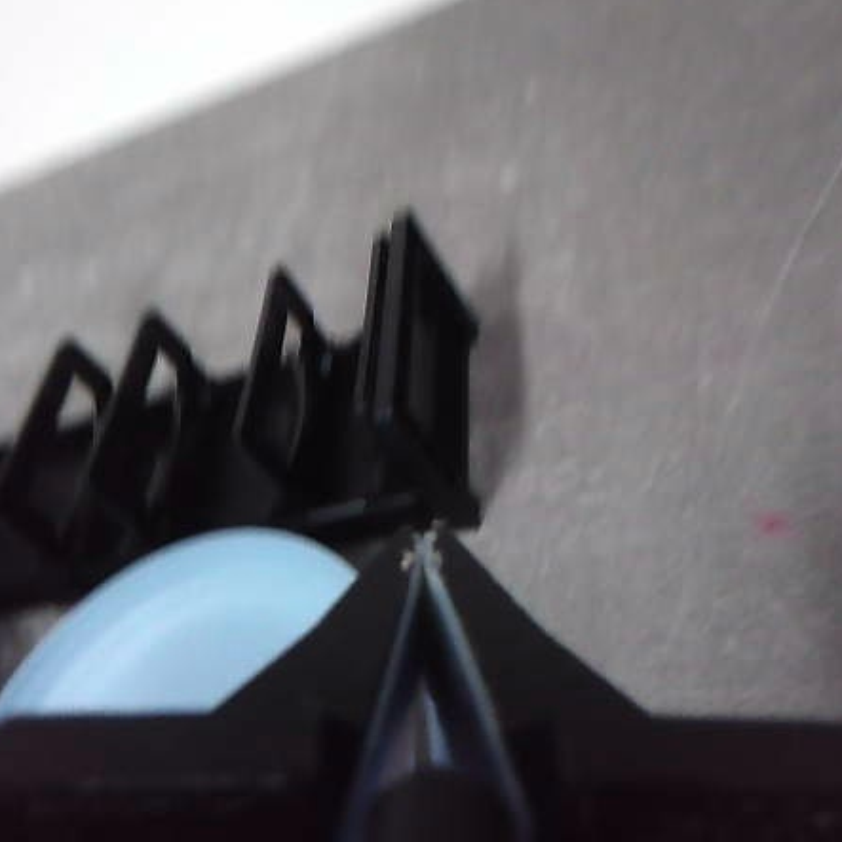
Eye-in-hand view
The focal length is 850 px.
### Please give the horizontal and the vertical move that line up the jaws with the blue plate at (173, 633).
Left: 10.1cm; down: 14.8cm.

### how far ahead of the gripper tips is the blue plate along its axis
18.3cm.

